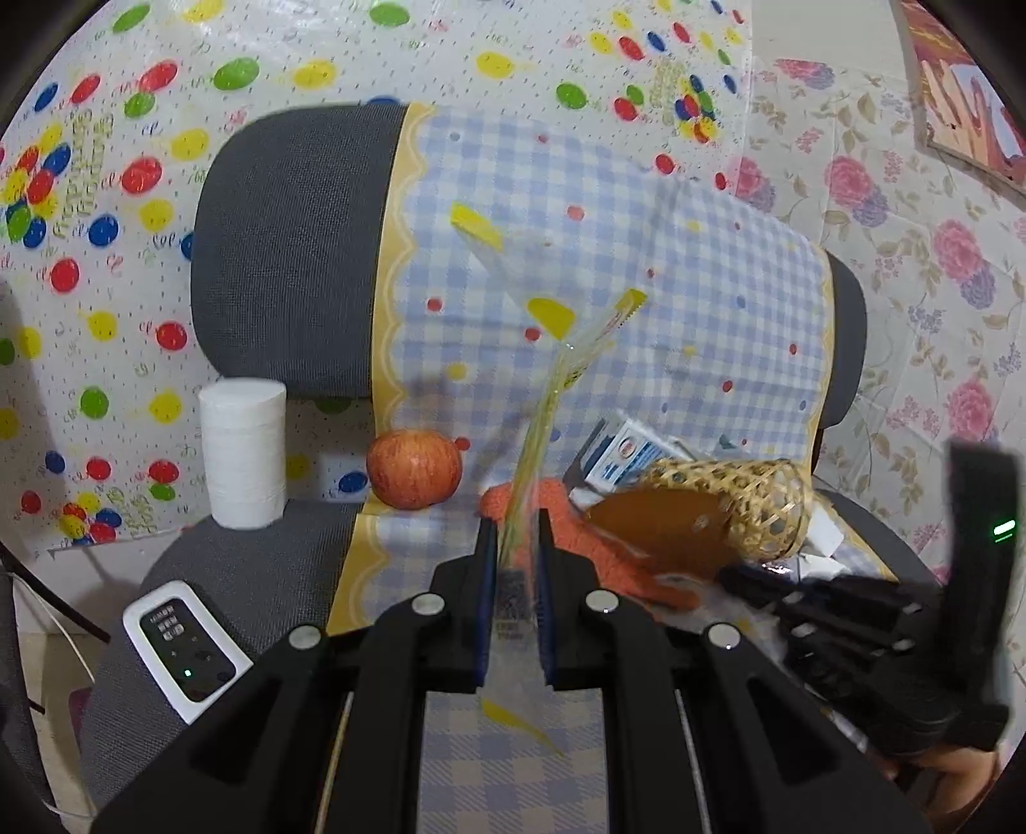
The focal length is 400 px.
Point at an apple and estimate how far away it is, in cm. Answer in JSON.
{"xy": [414, 468], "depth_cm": 30.5}
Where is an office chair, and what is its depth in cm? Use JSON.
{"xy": [289, 244], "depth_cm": 25.5}
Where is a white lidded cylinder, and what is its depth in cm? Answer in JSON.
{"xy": [242, 451], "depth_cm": 23.9}
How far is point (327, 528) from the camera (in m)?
0.284
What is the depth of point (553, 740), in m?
0.161
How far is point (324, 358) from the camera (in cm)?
29.3
